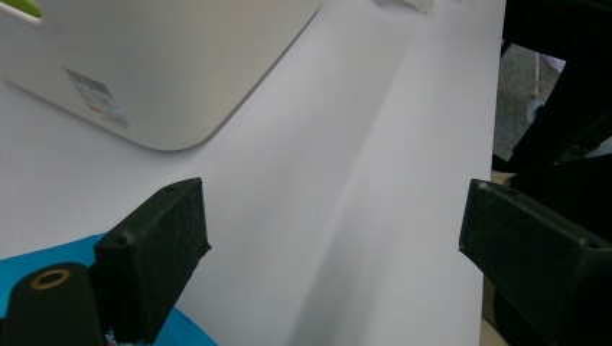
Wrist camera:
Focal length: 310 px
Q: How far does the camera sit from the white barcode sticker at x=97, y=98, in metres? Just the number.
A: 0.159
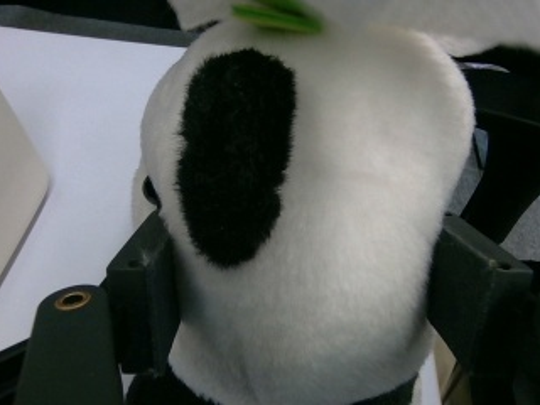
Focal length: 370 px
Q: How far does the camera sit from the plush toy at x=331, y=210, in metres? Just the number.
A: 0.075
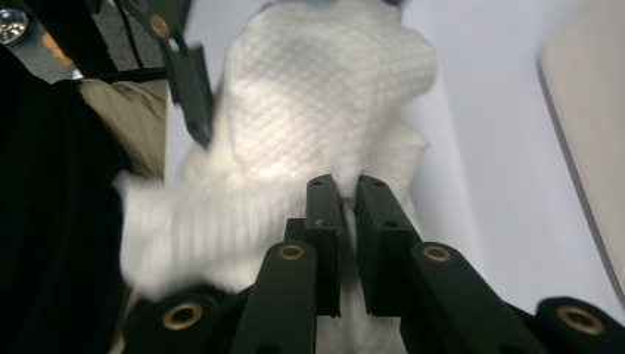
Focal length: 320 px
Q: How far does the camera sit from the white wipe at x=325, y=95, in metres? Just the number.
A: 0.116
